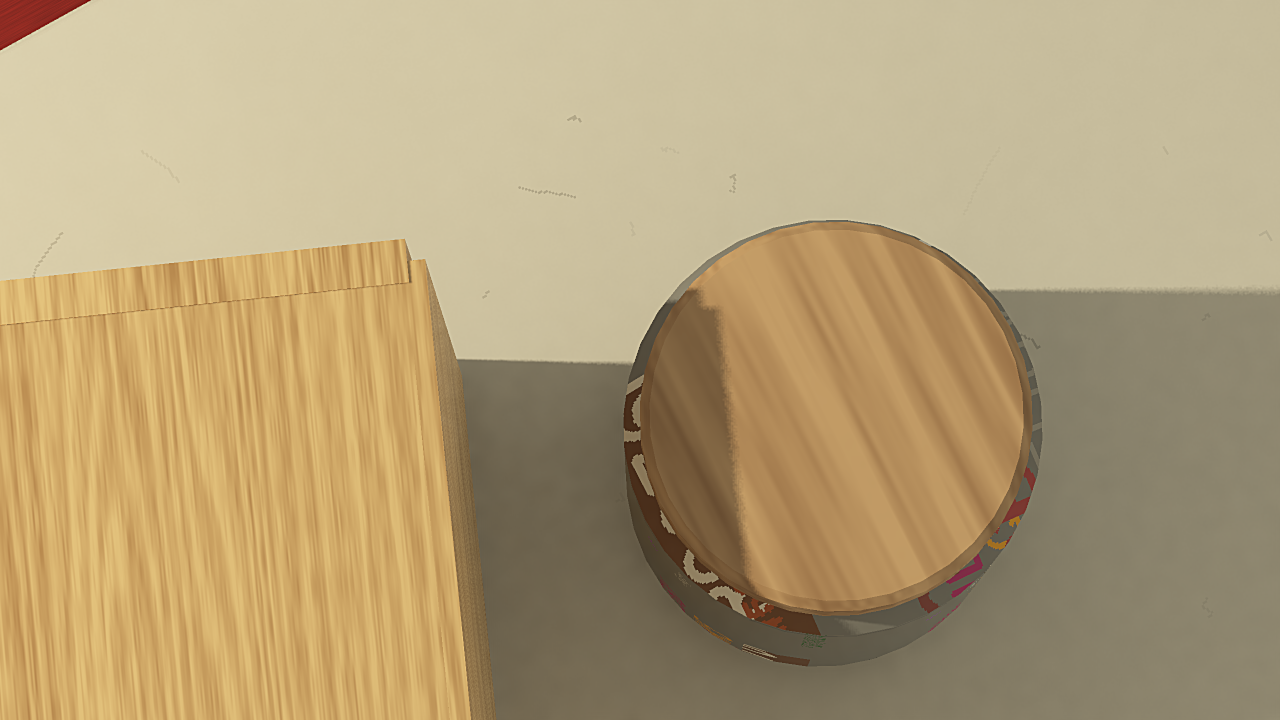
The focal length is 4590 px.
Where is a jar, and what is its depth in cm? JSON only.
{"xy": [828, 441], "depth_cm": 93.3}
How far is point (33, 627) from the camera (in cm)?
87.6
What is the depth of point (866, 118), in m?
1.06
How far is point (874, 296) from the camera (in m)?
0.94
